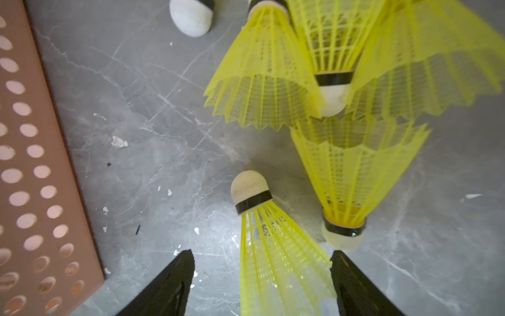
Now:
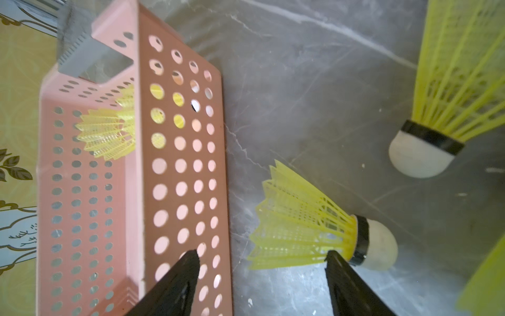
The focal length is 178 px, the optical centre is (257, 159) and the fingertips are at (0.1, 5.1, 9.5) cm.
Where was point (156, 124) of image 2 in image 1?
out of view
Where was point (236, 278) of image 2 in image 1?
[86, 194]
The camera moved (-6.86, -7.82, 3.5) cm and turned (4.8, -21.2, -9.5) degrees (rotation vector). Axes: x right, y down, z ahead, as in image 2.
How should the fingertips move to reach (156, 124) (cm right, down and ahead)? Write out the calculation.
Match in image 1: out of view, so can't triangulate
Depth by eye ≈ 10.7 cm
Right of the camera ≈ -6.1 cm
Down from the camera ≈ -1.9 cm
Offset = (right, down, depth) − fingertips = (-6.1, -1.9, 10.7) − (0.1, 5.1, 9.5) = (-6.2, -7.0, 1.2) cm
Between the fingers? no
